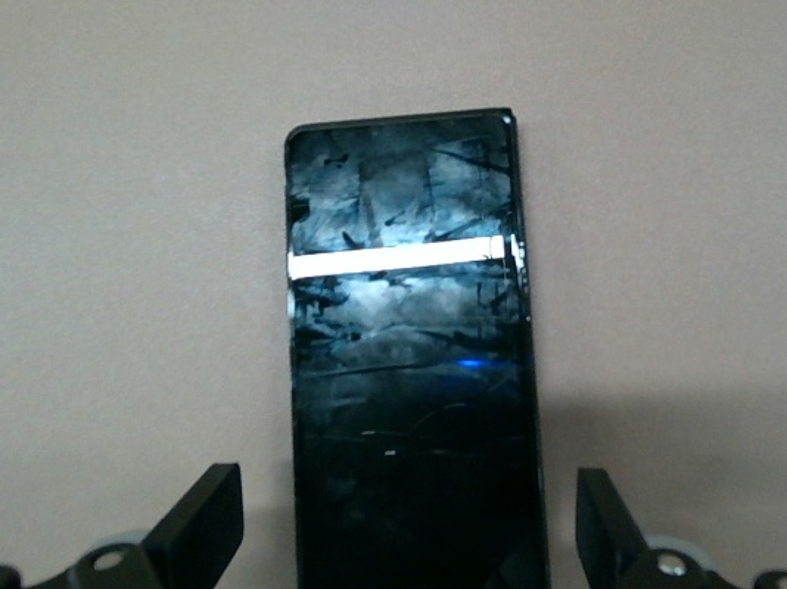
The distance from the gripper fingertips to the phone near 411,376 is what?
About 3.1 centimetres
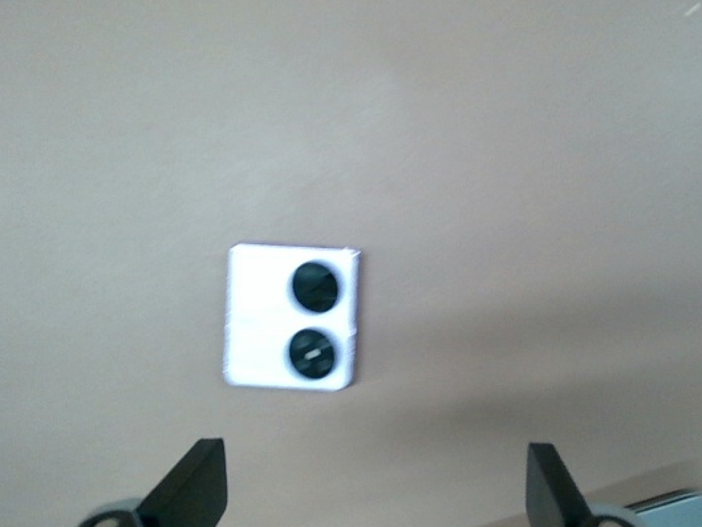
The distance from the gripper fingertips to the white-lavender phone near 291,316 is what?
About 16.3 centimetres
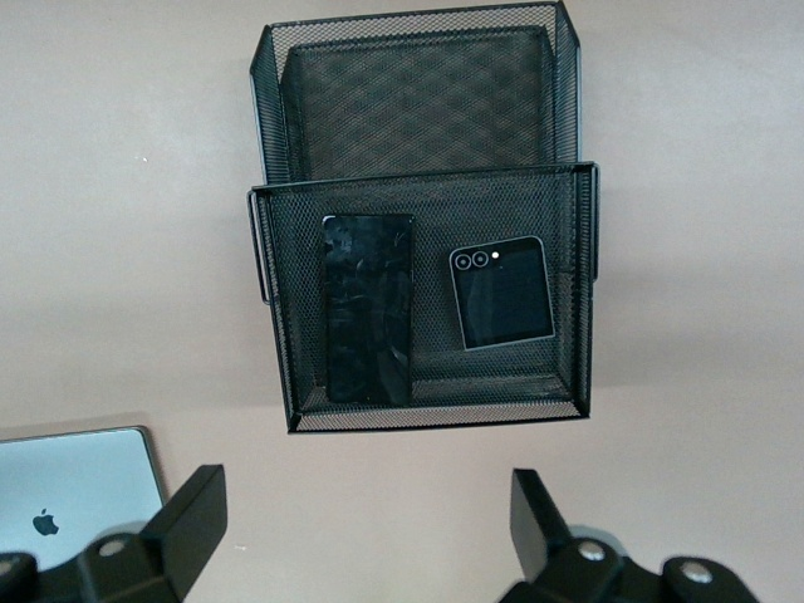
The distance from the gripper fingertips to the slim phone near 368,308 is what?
About 23.0 centimetres
